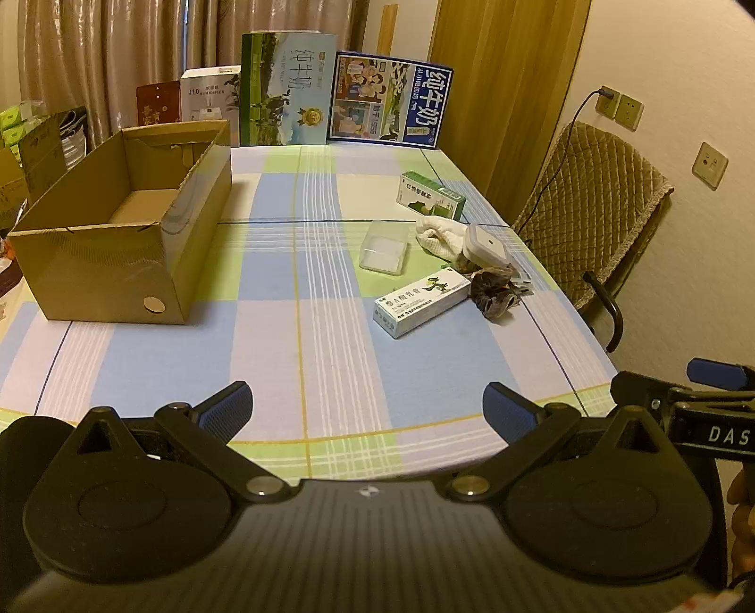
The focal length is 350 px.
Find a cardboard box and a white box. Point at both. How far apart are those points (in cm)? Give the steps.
Cardboard box: at (116, 243), depth ≈ 26.3 cm
White box: at (413, 305), depth ≈ 38.6 cm
Gap in the image plane ≈ 28.8 cm
Depth gap = 38.6 − 26.3 = 12.3 cm
Distance = √(gap in the image plane² + depth gap²) = √(28.8² + 12.3²) = 31.3 cm
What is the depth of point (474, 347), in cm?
38.6
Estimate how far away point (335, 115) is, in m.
0.764
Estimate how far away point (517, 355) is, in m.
0.384
